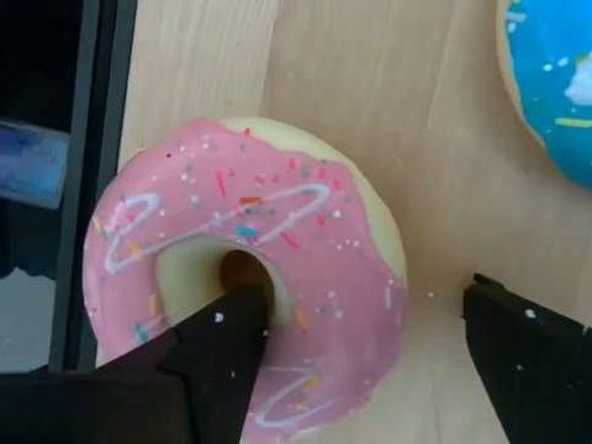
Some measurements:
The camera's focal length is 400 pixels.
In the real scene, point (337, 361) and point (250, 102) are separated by 2.6 inches, point to point.
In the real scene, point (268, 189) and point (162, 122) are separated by 1.8 inches, point to point.
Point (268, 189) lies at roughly 3.2 inches from the camera.
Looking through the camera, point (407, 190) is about 3.8 inches away.
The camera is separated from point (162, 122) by 4.3 inches.
